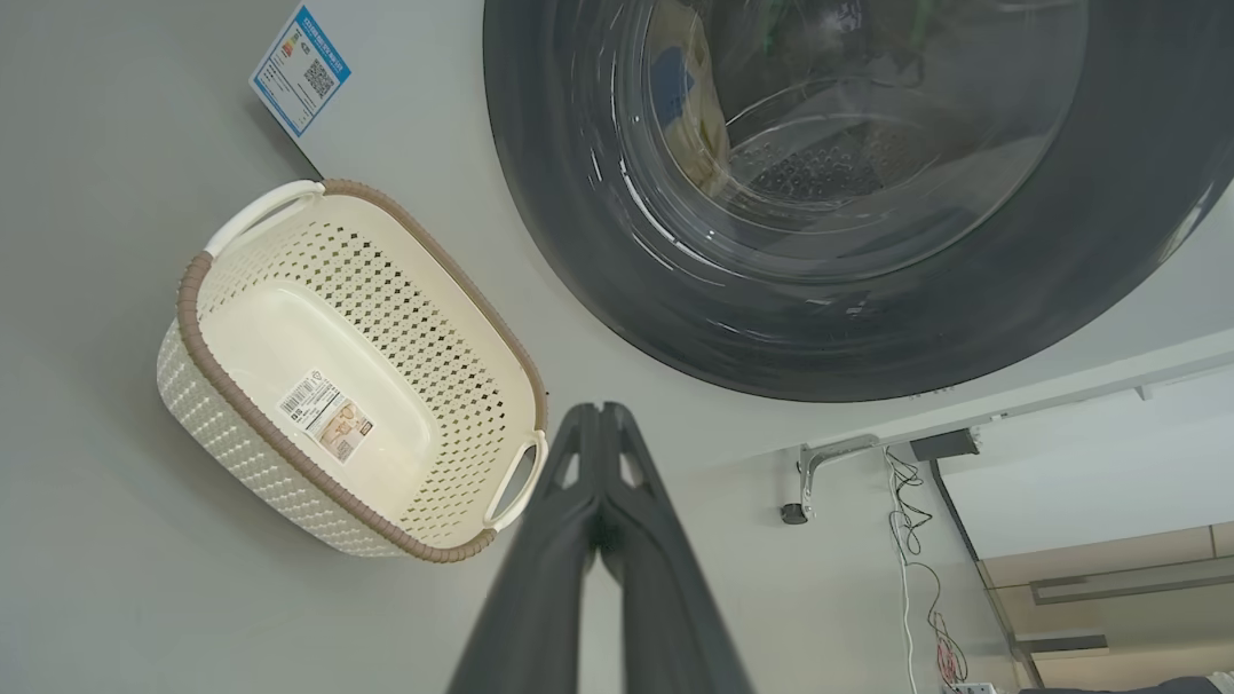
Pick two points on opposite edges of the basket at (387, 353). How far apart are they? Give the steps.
Real size ~ 24.6 cm
Opposite edges: (251, 490), (466, 275)
Size in the image = sqrt((466 - 251)**2 + (490 - 275)**2) = 304 px
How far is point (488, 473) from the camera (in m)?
0.518
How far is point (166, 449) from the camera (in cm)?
41.6
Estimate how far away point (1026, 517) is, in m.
3.067
